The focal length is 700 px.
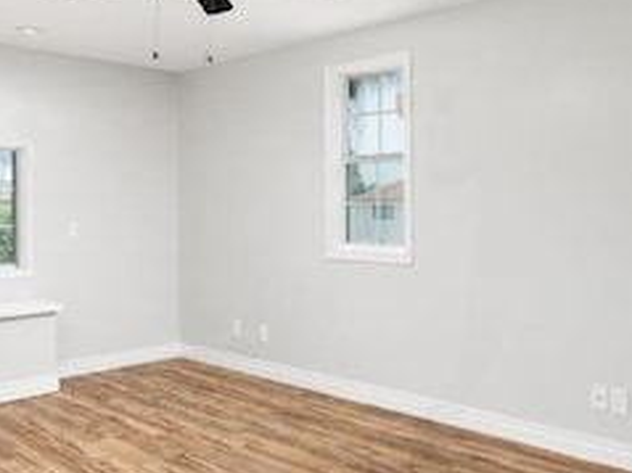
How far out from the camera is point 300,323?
17.4 ft

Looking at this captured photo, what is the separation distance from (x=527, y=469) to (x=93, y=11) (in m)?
3.61

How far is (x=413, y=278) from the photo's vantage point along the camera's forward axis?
4.58 meters

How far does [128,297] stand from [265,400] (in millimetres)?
1748

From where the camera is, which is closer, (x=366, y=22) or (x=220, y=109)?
(x=366, y=22)

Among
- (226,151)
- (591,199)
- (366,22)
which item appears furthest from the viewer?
(226,151)

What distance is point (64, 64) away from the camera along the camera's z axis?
548 cm

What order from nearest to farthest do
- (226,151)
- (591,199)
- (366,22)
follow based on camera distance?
(591,199), (366,22), (226,151)

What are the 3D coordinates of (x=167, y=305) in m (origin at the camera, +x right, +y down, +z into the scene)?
(-1.34, 0.60, 6.25)

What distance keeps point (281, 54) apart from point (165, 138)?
57.6 inches

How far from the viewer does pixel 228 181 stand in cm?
582

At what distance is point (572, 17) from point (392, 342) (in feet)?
7.48

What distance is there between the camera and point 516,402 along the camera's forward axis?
13.4 ft

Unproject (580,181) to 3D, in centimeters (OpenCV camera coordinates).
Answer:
(140, -31, 379)

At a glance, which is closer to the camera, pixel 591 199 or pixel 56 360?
pixel 591 199

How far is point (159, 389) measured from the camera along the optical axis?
5172 millimetres

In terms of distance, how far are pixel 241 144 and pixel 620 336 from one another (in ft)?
10.6

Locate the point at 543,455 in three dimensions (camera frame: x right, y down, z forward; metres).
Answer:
(1.21, 1.17, 3.86)

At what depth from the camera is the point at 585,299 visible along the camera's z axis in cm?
380

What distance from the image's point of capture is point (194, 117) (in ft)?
20.0

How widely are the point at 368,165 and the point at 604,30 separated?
1.81 metres

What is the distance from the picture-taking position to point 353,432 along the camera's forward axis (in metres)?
4.25

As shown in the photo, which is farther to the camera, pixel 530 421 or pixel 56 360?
pixel 56 360
